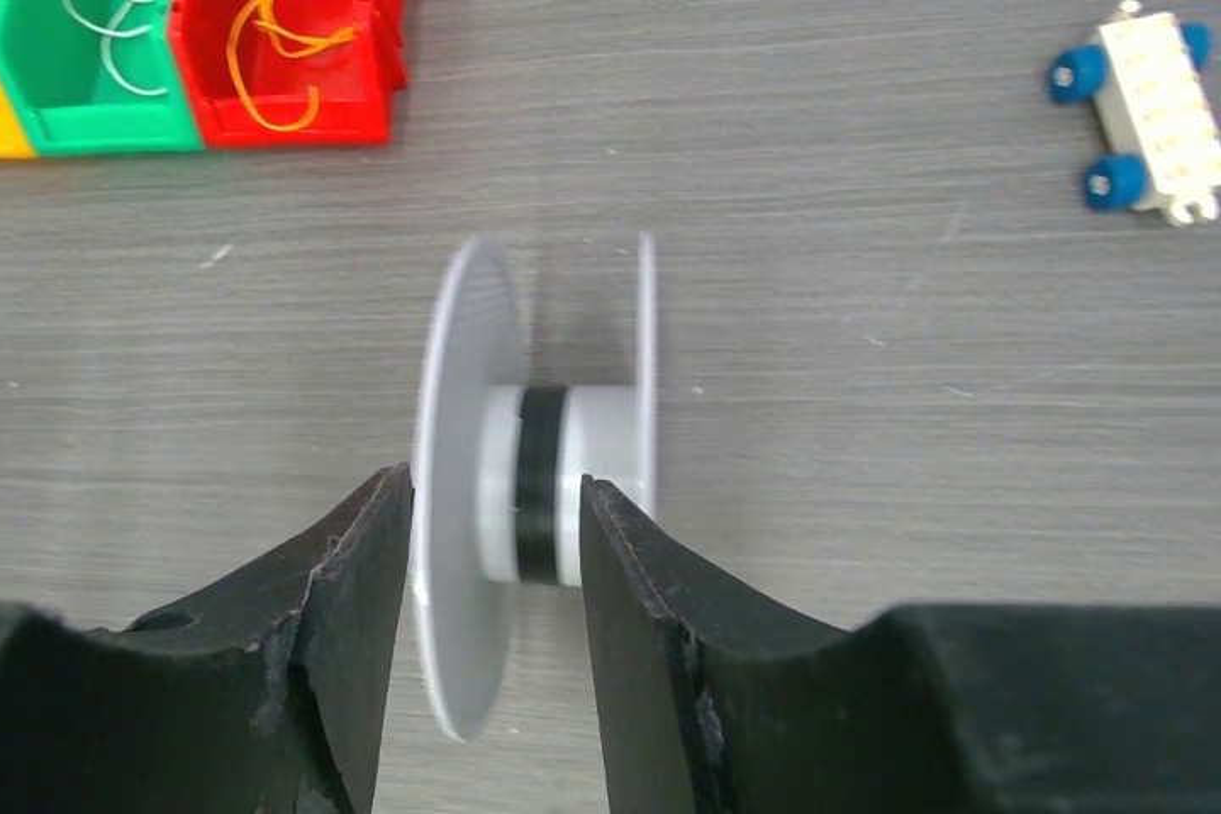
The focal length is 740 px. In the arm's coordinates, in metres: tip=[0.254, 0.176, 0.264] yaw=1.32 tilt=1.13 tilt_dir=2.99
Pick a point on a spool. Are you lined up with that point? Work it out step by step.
Spool: pixel (514, 436)
Where the gripper would land if lowered straight down: (596, 550)
Offset right in the picture ~ -0.018 m
Offset up in the picture ~ 0.036 m
Picture right, in the arm's axes = (cos(yaw), sin(yaw)) = (cos(1.32), sin(1.32)) = (0.248, 0.969)
Picture up, in the arm's axes = (-sin(yaw), cos(yaw)) = (-0.969, 0.248)
Move = offset right * picture right + offset up * picture up = -0.018 * (0.248, 0.969) + 0.036 * (-0.969, 0.248) = (-0.039, -0.009) m
Target = tip + move = (0.254, 0.176) + (-0.039, -0.009) = (0.215, 0.167) m
Distance to move = sqrt((-0.039)**2 + (-0.009)**2) = 0.040 m
Lined up (within 0.02 m)? 0.040 >= 0.02, so no
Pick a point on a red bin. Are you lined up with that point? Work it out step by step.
Red bin: pixel (299, 58)
Where the gripper would land if lowered straight down: (596, 550)
Offset right in the picture ~ -0.187 m
Offset up in the picture ~ 0.321 m
Picture right, in the arm's axes = (cos(yaw), sin(yaw)) = (cos(1.32), sin(1.32)) = (0.248, 0.969)
Picture up, in the arm's axes = (-sin(yaw), cos(yaw)) = (-0.969, 0.248)
Move = offset right * picture right + offset up * picture up = -0.187 * (0.248, 0.969) + 0.321 * (-0.969, 0.248) = (-0.357, -0.102) m
Target = tip + move = (0.254, 0.176) + (-0.357, -0.102) = (-0.103, 0.074) m
Distance to move = sqrt((-0.357)**2 + (-0.102)**2) = 0.371 m
Lined up (within 0.02 m)? 0.371 >= 0.02, so no
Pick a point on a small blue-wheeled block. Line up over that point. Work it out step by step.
Small blue-wheeled block: pixel (1113, 182)
Where the gripper would land if lowered straight down: (596, 550)
Offset right in the picture ~ 0.266 m
Offset up in the picture ~ 0.180 m
Picture right, in the arm's axes = (cos(yaw), sin(yaw)) = (cos(1.32), sin(1.32)) = (0.248, 0.969)
Picture up, in the arm's axes = (-sin(yaw), cos(yaw)) = (-0.969, 0.248)
Move = offset right * picture right + offset up * picture up = 0.266 * (0.248, 0.969) + 0.180 * (-0.969, 0.248) = (-0.108, 0.302) m
Target = tip + move = (0.254, 0.176) + (-0.108, 0.302) = (0.146, 0.478) m
Distance to move = sqrt((-0.108)**2 + 0.302**2) = 0.321 m
Lined up before the move (within 0.02 m)? 0.321 >= 0.02, so no
